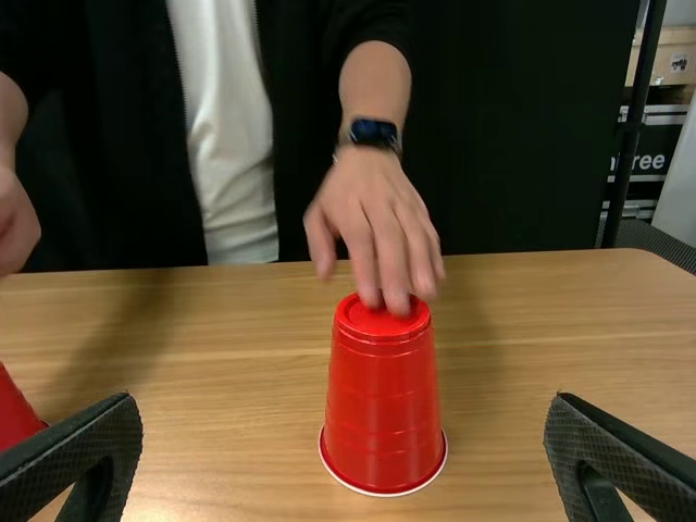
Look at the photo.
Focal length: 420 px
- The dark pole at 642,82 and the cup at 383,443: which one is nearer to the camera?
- the cup
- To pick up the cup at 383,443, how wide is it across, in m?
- 0.074 meters
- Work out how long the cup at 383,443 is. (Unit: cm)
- 12.6 centimeters
